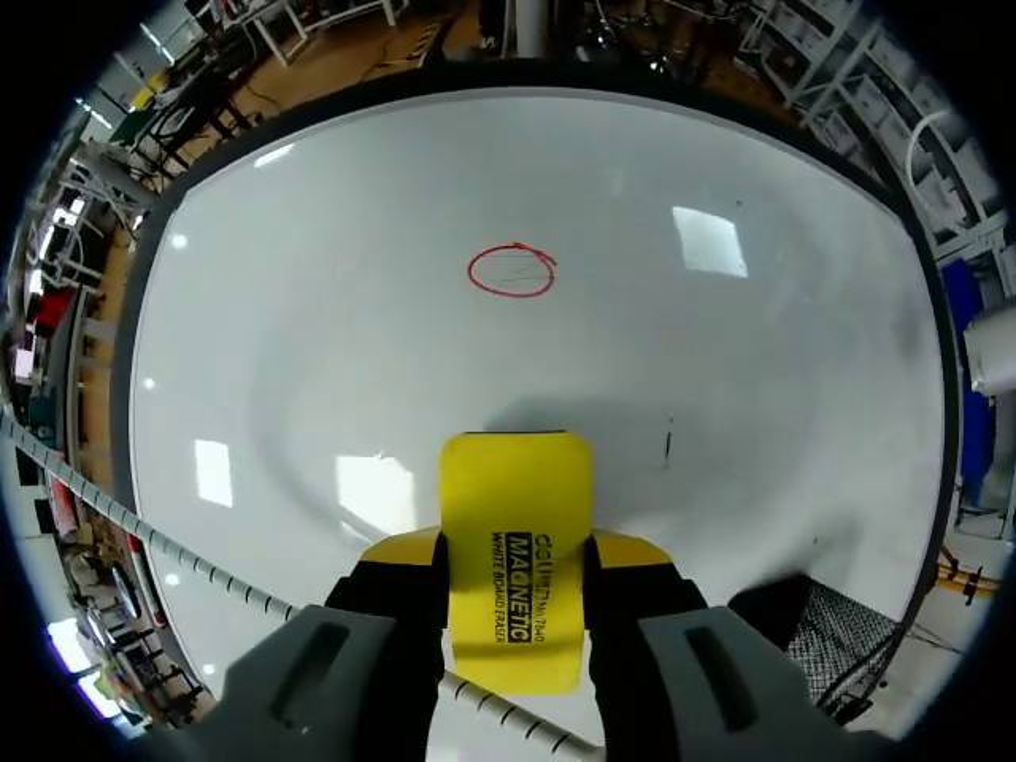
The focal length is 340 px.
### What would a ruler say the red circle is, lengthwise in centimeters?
4.2

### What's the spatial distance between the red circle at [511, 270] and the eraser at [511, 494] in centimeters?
10.3

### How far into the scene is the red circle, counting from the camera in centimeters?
15.1

